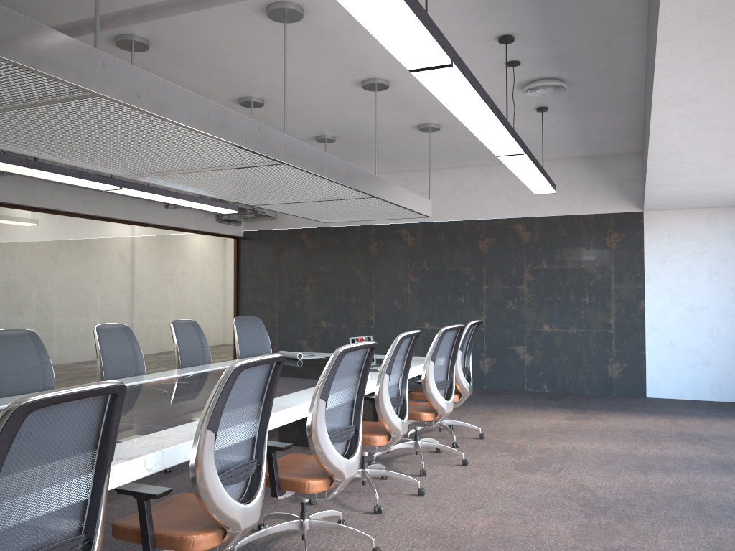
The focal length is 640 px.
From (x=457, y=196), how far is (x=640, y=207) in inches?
102

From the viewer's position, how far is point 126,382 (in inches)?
190

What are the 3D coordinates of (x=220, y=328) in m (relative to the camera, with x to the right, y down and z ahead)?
(-2.50, 0.90, 10.82)

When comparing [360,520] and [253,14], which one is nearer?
[360,520]

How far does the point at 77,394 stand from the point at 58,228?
688cm

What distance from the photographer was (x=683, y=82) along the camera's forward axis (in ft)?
11.2

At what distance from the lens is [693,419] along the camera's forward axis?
23.4 feet

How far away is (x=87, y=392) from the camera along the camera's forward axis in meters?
1.73

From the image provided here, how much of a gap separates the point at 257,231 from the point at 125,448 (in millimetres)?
8607

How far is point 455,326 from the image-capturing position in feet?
16.7

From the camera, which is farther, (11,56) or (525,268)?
(525,268)

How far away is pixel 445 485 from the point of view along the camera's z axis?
4.69 m

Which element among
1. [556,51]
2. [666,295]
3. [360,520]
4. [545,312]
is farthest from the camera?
[545,312]

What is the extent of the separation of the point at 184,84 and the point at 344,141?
2613 mm

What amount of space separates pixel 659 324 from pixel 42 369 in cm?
746

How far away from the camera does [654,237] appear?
867 centimetres

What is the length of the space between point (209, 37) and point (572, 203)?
6.01m

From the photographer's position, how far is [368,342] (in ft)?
10.9

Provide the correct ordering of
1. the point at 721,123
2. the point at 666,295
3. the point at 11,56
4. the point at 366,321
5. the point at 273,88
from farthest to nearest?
the point at 366,321
the point at 666,295
the point at 273,88
the point at 721,123
the point at 11,56

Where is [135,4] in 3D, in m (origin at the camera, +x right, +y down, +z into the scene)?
(-1.55, -1.81, 4.25)

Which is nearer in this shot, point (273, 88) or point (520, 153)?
point (520, 153)

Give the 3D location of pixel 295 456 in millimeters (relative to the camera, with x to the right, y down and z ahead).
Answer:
(-422, 1060, 3722)

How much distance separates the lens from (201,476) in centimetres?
246
